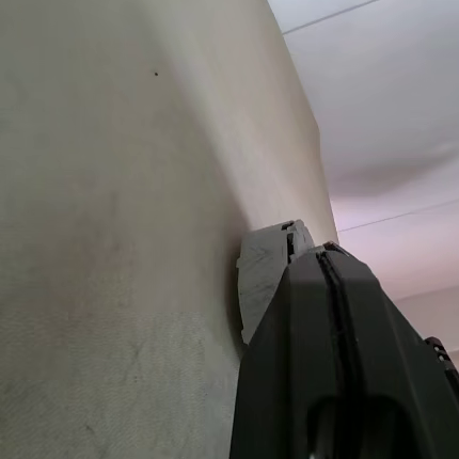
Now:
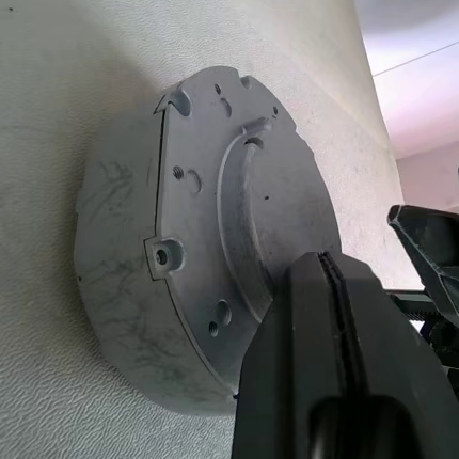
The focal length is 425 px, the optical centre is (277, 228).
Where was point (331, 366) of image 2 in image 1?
on the gripper
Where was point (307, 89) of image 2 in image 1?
hidden
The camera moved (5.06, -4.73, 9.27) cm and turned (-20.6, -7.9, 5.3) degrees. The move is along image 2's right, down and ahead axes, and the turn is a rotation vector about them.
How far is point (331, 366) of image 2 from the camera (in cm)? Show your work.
Match in image 1: it moves with the camera, so can't triangulate
Depth ~ 6.1 cm
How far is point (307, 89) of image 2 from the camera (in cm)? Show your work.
Match in image 1: hidden, so can't triangulate
Depth ~ 29.7 cm
